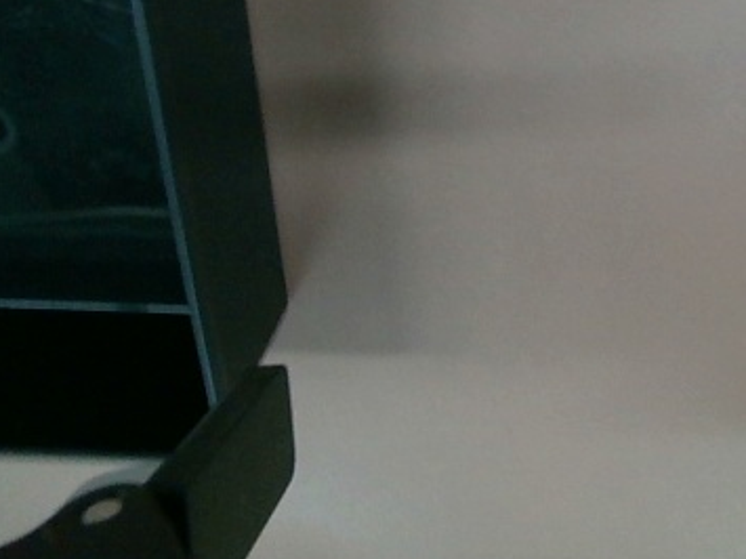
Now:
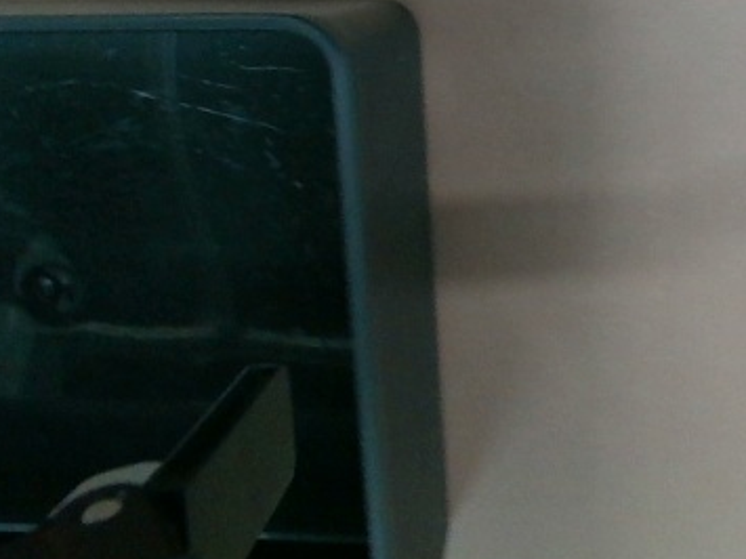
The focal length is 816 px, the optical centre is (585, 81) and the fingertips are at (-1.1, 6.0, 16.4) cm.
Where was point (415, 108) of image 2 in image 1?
[234, 4]
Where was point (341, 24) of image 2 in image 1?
out of view
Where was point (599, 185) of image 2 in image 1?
[397, 73]
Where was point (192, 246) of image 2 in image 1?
[86, 99]
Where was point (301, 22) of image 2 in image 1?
out of view
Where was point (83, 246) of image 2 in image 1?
[7, 99]
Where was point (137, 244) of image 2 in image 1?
[47, 98]
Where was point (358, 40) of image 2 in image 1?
out of view
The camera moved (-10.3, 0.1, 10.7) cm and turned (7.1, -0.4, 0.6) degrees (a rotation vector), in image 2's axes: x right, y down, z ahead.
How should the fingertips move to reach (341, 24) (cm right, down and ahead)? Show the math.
In image 1: out of view, so can't triangulate
Estimated depth ~ 19.8 cm
Right of the camera = (x - centre x) * depth / focal length = (341 - 585) * 19.8 / 816 = -5.9 cm
Down from the camera = (y - centre y) * depth / focal length = (24 - 81) * 19.8 / 816 = -1.4 cm
Offset = (right, down, depth) - fingertips = (-5.9, -1.4, 19.8) - (-1.1, 6.0, 16.4) = (-4.8, -7.4, 3.4) cm
Between the fingers? no
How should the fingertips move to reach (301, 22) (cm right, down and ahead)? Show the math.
In image 1: out of view, so can't triangulate
Estimated depth ~ 18.3 cm
Right of the camera = (x - centre x) * depth / focal length = (301 - 585) * 18.3 / 816 = -6.4 cm
Down from the camera = (y - centre y) * depth / focal length = (22 - 81) * 18.3 / 816 = -1.3 cm
Offset = (right, down, depth) - fingertips = (-6.4, -1.3, 18.3) - (-1.1, 6.0, 16.4) = (-5.3, -7.3, 1.9) cm
Between the fingers? no
